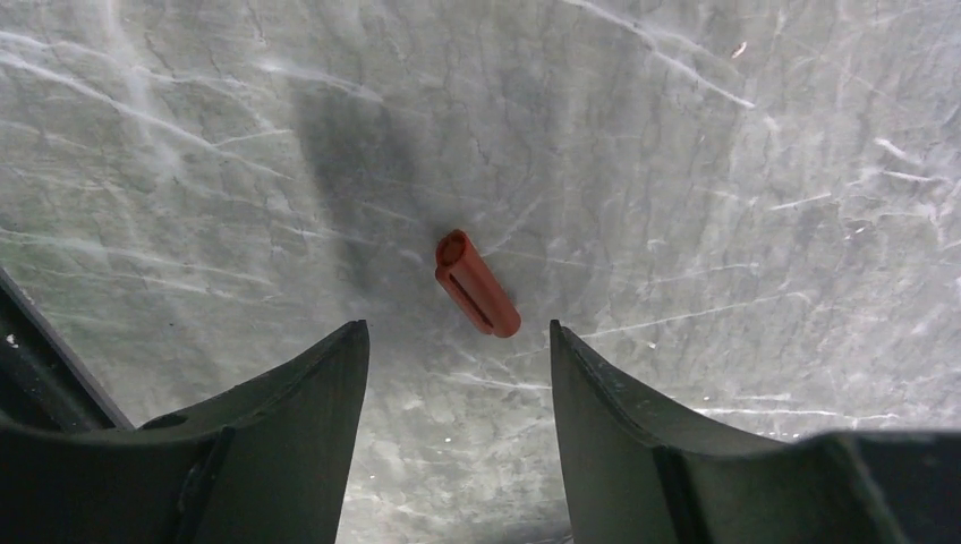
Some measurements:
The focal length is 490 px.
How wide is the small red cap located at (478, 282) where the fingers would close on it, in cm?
Close to 1.4 centimetres.
